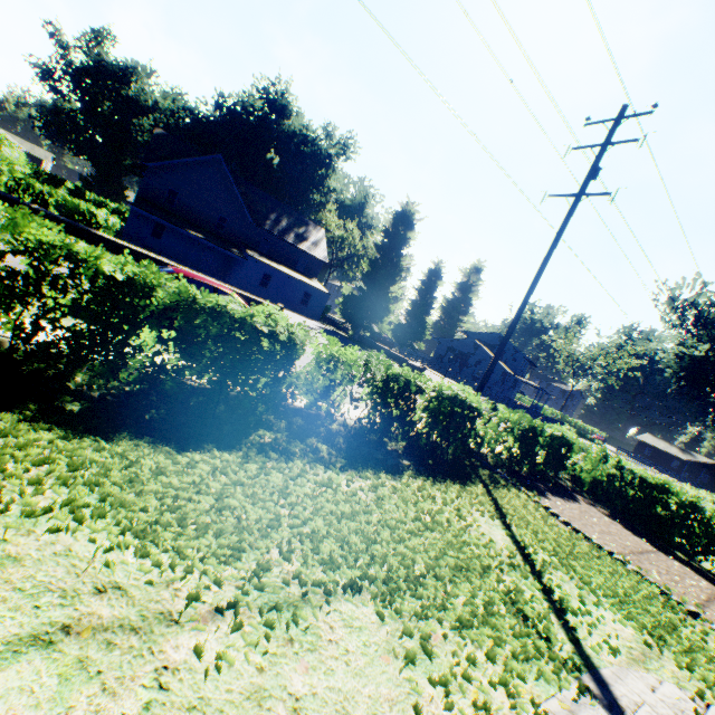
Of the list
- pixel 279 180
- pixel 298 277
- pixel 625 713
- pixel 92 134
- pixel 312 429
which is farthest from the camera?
pixel 92 134

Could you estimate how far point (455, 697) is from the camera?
2879mm

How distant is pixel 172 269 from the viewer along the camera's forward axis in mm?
8570

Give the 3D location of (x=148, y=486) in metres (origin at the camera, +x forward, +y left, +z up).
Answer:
(3.49, 2.05, -1.26)

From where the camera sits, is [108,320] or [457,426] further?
[457,426]

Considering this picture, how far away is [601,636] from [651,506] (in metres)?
9.69

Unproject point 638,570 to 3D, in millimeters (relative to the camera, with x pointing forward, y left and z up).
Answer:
(7922, -6226, -4716)

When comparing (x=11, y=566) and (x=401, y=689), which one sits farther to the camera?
(x=401, y=689)

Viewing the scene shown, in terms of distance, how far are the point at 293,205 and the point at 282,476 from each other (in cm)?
4961

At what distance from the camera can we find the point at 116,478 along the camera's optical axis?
3.46 meters

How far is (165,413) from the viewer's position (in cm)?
512

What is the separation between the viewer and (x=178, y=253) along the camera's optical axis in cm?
3672

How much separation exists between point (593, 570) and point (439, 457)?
3.61 meters

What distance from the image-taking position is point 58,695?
73.2 inches

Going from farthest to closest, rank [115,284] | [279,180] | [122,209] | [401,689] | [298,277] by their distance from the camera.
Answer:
[122,209] → [279,180] → [298,277] → [115,284] → [401,689]

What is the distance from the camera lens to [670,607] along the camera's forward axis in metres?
6.65

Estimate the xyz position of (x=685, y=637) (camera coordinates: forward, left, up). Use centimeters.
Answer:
(570, -522, -446)

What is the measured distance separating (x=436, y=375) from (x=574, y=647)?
132ft

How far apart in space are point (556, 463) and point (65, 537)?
1493 cm

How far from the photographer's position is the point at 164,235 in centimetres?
3562

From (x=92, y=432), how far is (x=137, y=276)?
7.14 feet

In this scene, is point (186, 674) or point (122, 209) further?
point (122, 209)

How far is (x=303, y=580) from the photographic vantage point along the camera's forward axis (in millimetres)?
3254
